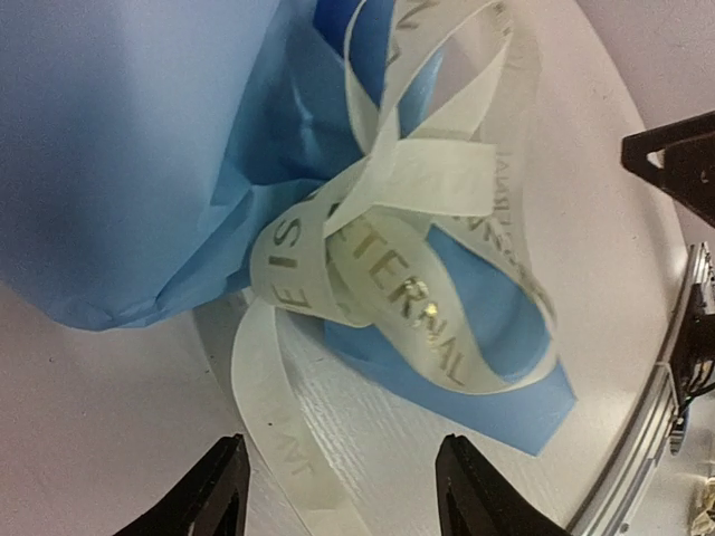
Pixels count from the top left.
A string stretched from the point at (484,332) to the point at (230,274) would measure 3.0in.
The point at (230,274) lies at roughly 3.9in from the camera.
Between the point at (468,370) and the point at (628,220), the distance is 13.6in.
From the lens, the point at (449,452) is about 3.4in away.
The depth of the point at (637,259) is 12.6in.
